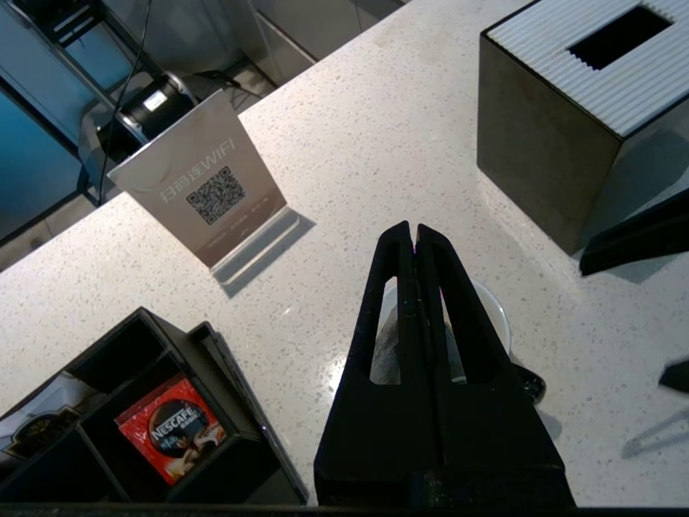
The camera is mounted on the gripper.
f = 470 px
Operator: Tell me the distance from the camera to the spot at pixel x=156, y=43. Use cm.
Robot: 156.1 centimeters
Operator: Tell me the distance from the camera to the spot at pixel x=82, y=202. Use cm.
Robot: 176.5 centimeters
Operator: Tell me the distance from the camera to the spot at pixel x=182, y=27. Use cm.
Robot: 157.1 centimeters
